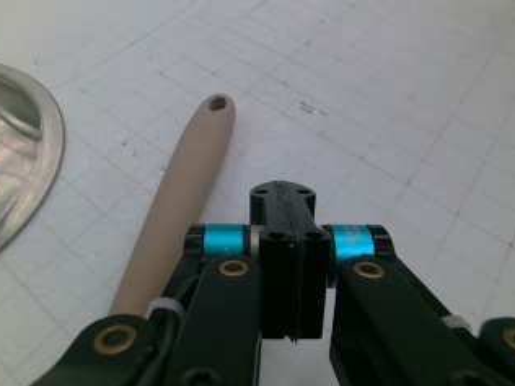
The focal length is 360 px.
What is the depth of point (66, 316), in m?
0.13
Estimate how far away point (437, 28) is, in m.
0.23
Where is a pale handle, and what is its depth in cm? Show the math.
Position in the image: (198, 158)
Endpoints: (155, 199), (198, 217)
Apparent span = √((198 − 155)² + (217 − 199)²) = 47 px
Physical span ≈ 1.9 cm
Distance = focal length × physical span ÷ apparent span = 360 × 1.9 ÷ 47 = 14.6 cm
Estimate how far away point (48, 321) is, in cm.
12.6
